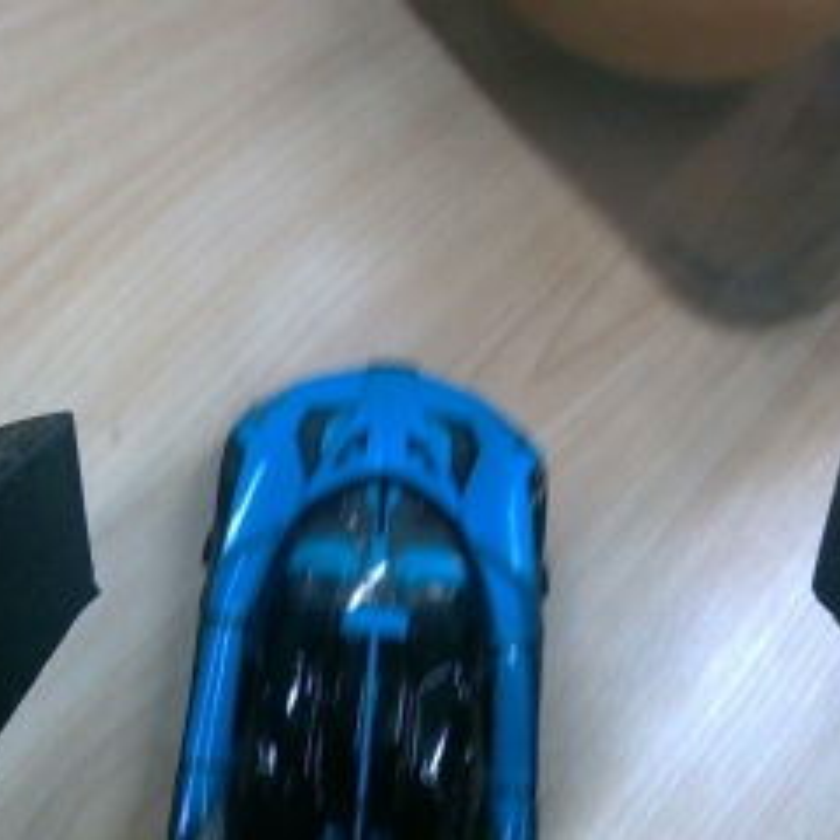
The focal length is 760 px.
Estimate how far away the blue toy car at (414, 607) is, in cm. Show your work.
True size ≈ 6.3 cm
Endpoints: (203, 598), (542, 613)
Apparent size = √((542 − 203)² + (613 − 598)²) = 339 px
Distance from the camera = focal length × true size / apparent size = 760 × 6.3 / 339 = 14.1 cm
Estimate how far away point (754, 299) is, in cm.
20.7
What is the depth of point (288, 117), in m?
0.228
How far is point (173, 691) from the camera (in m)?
0.158
